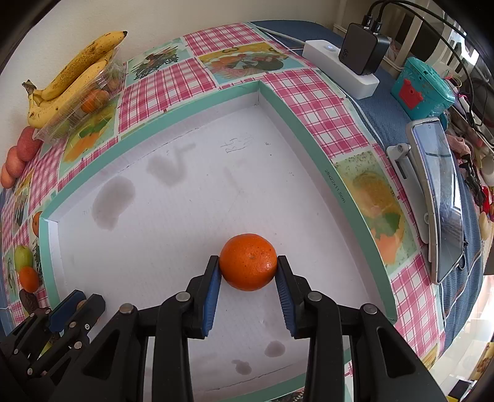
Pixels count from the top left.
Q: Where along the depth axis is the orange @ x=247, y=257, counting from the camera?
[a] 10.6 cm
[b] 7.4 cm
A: a
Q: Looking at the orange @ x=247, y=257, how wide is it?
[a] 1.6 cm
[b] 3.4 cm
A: b
